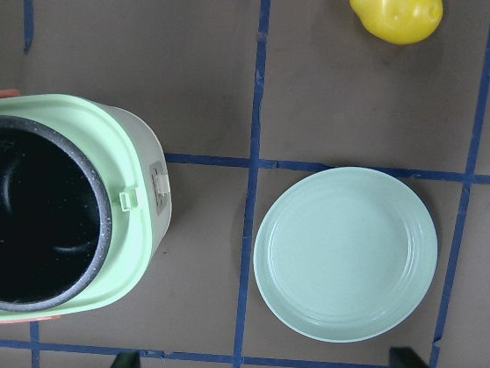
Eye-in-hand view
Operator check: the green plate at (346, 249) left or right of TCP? Right
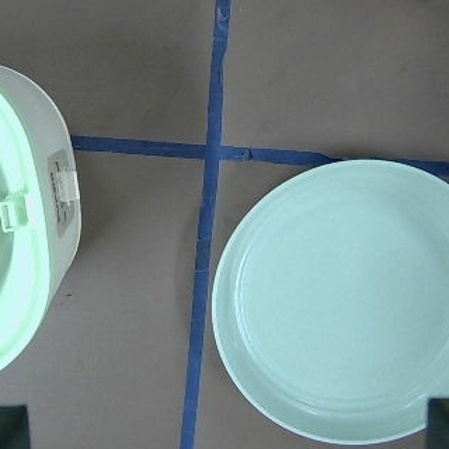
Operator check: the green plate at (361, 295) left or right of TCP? Right
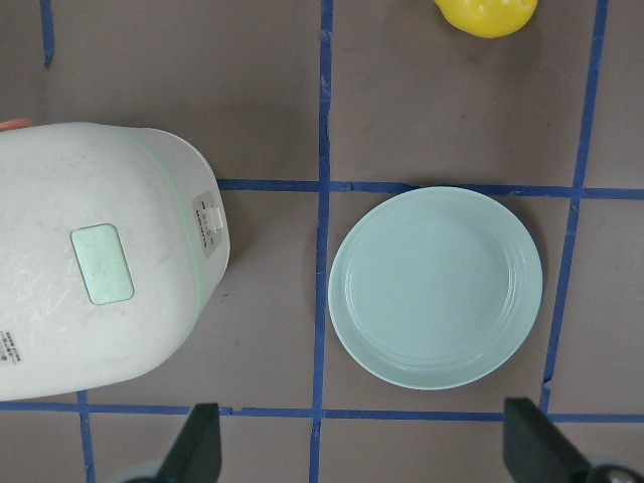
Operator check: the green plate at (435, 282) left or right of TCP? Right
